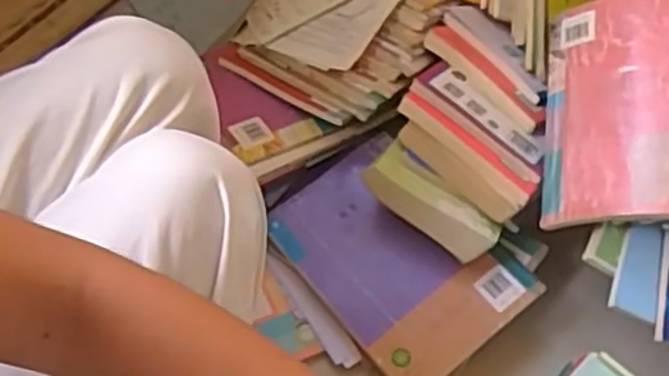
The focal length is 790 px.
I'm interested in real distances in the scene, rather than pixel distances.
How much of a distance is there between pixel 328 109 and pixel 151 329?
587 millimetres

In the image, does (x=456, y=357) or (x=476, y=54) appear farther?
(x=476, y=54)

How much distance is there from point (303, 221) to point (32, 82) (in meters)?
0.419

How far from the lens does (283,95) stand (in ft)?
3.004

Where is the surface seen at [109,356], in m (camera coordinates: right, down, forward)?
(-0.095, 0.071, 0.327)

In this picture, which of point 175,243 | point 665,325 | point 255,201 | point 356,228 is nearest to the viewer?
point 175,243

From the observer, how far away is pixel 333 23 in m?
0.924

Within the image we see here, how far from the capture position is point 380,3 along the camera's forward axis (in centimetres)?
92.8

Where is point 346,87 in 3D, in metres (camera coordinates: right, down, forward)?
(0.013, -0.113, 0.900)

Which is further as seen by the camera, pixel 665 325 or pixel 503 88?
pixel 503 88

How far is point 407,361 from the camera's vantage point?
804 millimetres

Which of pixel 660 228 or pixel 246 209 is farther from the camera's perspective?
pixel 660 228

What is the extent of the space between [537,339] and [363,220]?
0.764 ft

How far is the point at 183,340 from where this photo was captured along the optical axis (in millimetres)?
330

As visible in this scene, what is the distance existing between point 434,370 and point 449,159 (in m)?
0.218

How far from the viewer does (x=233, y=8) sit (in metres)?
1.074

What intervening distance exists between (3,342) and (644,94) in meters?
0.669

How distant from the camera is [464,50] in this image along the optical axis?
923 mm

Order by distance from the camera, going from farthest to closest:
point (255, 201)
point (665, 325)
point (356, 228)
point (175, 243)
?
point (356, 228) > point (665, 325) > point (255, 201) > point (175, 243)

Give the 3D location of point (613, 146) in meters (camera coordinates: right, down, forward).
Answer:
(0.271, -0.040, 0.786)

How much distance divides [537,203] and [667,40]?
0.208m

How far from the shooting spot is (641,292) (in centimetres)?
77.8

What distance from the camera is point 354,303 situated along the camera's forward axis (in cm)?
84.1
